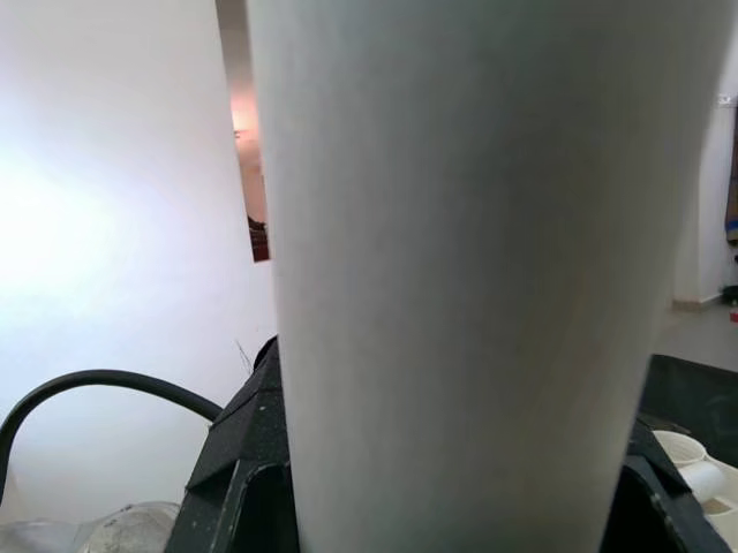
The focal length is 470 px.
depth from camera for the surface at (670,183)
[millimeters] Roughly 46 mm from the viewpoint.
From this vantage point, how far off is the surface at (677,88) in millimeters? It's roughly 43 mm from the lens.
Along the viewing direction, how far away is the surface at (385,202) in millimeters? It's about 46 mm away.
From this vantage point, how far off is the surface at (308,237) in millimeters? Approximately 52 mm.
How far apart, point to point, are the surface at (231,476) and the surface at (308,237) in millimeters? It's about 33 mm.
